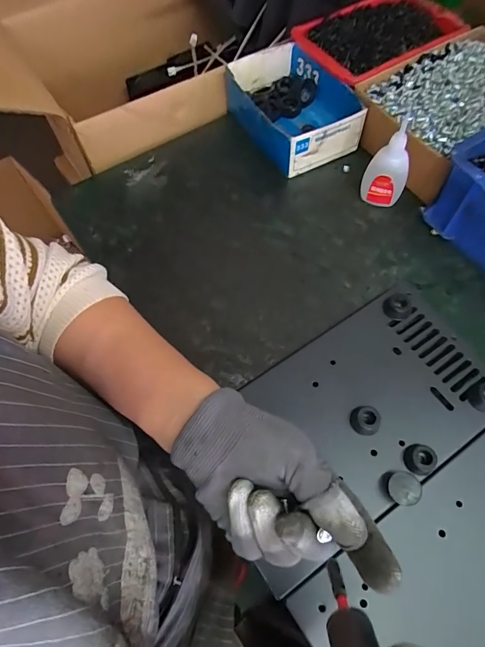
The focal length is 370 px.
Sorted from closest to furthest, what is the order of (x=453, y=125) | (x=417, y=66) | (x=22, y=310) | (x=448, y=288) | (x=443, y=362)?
(x=22, y=310) < (x=443, y=362) < (x=448, y=288) < (x=453, y=125) < (x=417, y=66)

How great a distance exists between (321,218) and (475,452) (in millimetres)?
285

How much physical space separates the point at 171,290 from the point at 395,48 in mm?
399

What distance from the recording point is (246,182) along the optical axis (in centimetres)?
46.6

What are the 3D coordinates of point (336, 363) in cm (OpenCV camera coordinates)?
(8.7, 3.9, 33.2)

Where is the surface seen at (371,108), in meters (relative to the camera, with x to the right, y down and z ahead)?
(0.146, -0.239, 0.439)

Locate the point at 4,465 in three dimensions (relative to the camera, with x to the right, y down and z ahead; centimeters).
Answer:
(-12.4, 7.5, 18.9)

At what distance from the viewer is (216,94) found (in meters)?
0.498

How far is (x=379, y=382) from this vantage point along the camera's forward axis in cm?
32.2

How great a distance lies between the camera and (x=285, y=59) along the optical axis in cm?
51.6

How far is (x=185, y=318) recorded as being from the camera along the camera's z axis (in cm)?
38.1

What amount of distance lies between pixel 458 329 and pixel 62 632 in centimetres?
38.1

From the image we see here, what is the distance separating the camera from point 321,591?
0.816ft

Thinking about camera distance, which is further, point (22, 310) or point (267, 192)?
point (267, 192)

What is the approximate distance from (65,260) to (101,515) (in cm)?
19.9

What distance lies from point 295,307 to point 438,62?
14.35 inches

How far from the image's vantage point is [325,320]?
0.366 m

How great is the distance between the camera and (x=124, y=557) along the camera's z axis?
0.240 meters

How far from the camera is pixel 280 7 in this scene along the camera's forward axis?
59.2cm

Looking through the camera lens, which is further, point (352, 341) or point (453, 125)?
point (453, 125)

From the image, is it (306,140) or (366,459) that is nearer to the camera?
(366,459)

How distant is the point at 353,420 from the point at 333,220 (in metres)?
0.235

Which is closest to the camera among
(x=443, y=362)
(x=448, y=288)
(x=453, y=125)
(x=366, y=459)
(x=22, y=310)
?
(x=22, y=310)
